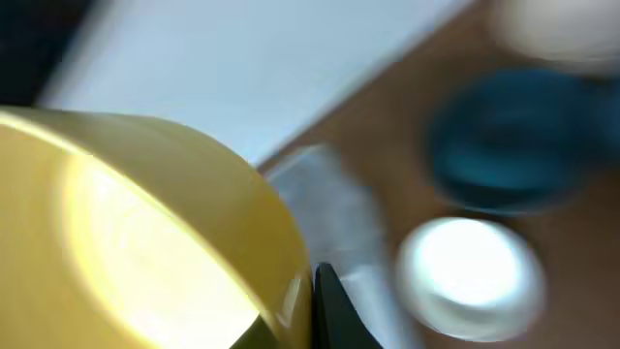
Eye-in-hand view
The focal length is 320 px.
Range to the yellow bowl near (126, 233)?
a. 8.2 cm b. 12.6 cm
b
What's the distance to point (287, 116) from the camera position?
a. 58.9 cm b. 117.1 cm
a
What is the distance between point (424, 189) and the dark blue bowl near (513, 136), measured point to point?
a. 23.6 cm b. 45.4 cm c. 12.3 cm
c
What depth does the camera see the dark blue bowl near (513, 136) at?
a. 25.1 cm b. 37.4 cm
b
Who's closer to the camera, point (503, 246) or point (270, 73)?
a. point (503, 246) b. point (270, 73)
a
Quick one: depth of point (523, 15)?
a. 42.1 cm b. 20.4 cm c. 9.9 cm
a
